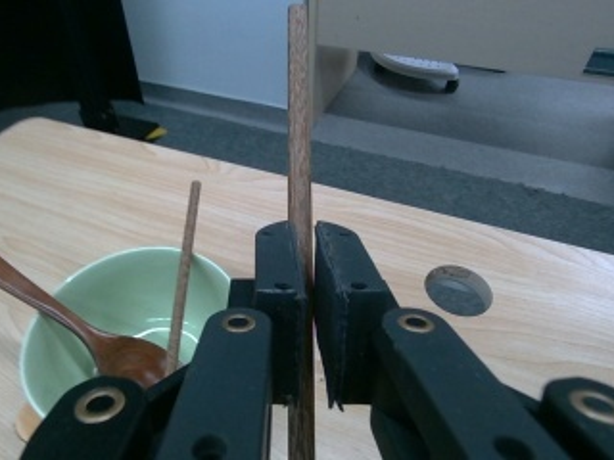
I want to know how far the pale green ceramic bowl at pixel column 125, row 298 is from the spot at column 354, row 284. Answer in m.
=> My estimate is 0.234 m.
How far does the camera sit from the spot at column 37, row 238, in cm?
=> Approximately 36.0 cm.
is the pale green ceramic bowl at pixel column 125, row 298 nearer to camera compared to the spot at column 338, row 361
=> No
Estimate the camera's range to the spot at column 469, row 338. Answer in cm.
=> It's about 30.5 cm away.
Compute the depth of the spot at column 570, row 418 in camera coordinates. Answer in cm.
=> Approximately 5.4 cm.
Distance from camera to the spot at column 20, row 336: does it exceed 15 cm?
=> Yes
